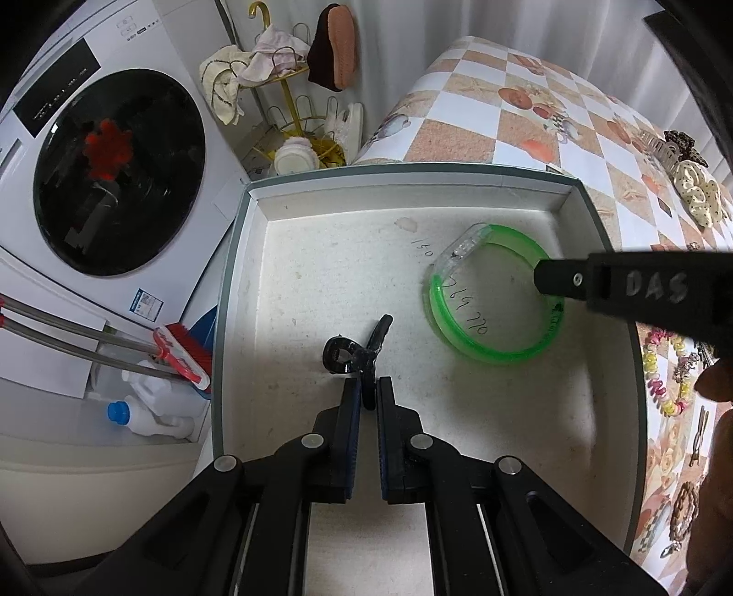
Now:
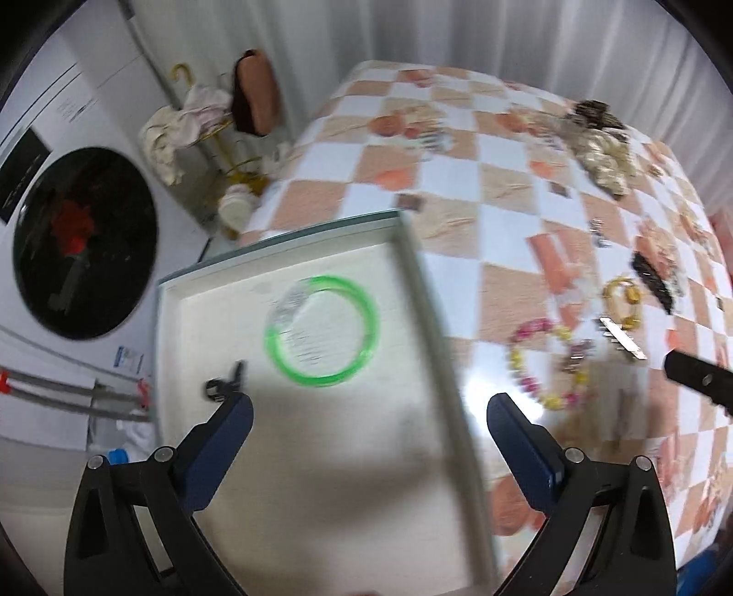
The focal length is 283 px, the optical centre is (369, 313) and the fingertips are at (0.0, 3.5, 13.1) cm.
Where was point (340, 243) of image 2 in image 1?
[505, 196]
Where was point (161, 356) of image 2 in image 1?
[237, 291]
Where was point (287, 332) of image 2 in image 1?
[449, 287]
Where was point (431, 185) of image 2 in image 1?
[571, 168]
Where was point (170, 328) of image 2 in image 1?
[254, 254]
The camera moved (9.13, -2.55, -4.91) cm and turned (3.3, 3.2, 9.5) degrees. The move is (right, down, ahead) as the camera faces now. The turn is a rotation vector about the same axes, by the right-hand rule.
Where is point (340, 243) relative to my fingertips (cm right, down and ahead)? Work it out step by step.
In image 1: (505, 196)
Lens distortion: too large to triangulate
Estimated depth ≈ 21.3 cm
Right of the camera ≈ -2.3 cm
Down from the camera ≈ -5.4 cm
From the fingertips = (right, down, depth) - fingertips = (-2.3, -5.4, 21.3) - (0.0, 3.5, 13.1) = (-2.3, -8.9, 8.2) cm
Is that point where the fingertips would close? no
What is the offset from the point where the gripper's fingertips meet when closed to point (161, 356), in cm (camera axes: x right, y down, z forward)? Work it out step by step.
In image 1: (237, 291)
Lens distortion: too large to triangulate
Estimated depth ≈ 18.0 cm
Right of the camera ≈ -16.8 cm
Down from the camera ≈ 3.5 cm
From the fingertips = (right, down, depth) - fingertips = (-16.8, 3.5, 18.0) - (0.0, 3.5, 13.1) = (-16.8, 0.0, 4.9) cm
Is that point where the fingertips would close? no
